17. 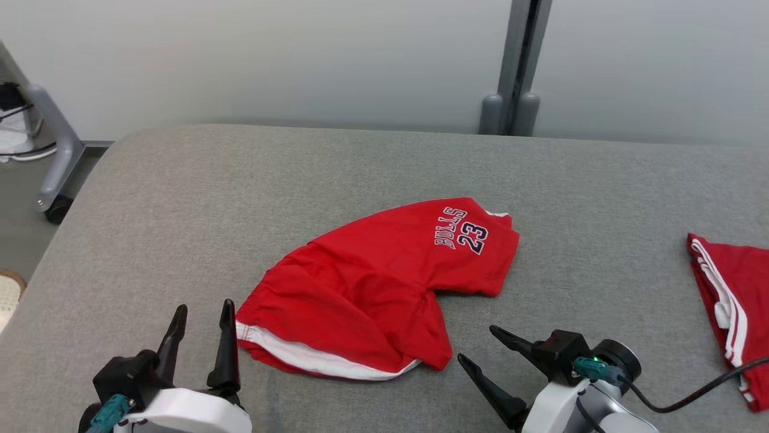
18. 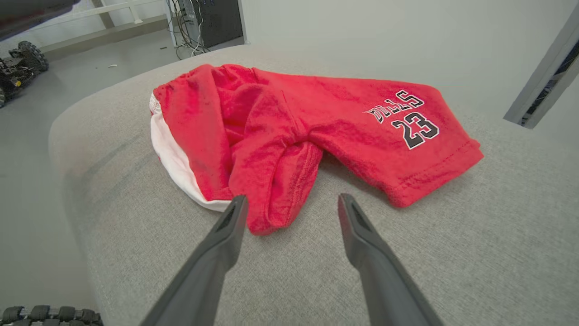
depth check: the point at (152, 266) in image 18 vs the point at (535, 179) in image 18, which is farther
The point at (535, 179) in image 18, it's more distant.
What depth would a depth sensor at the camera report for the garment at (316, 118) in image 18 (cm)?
18.7 centimeters from the camera.
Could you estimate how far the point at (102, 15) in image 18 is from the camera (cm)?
153.1 centimeters from the camera.
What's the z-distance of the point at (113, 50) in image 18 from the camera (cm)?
It's about 150.7 centimeters away.
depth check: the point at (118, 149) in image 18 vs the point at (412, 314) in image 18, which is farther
The point at (118, 149) in image 18 is the farther one.
